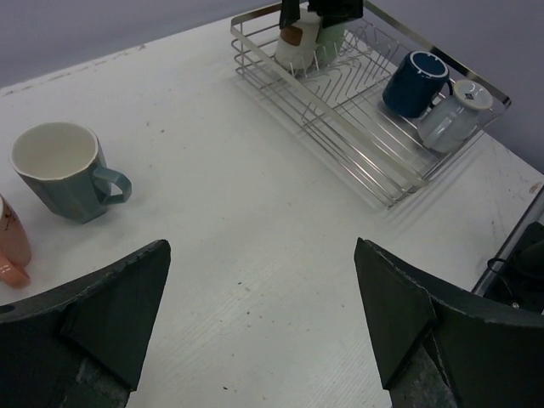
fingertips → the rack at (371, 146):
34.8cm
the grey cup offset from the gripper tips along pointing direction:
18.8cm
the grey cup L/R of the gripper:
left
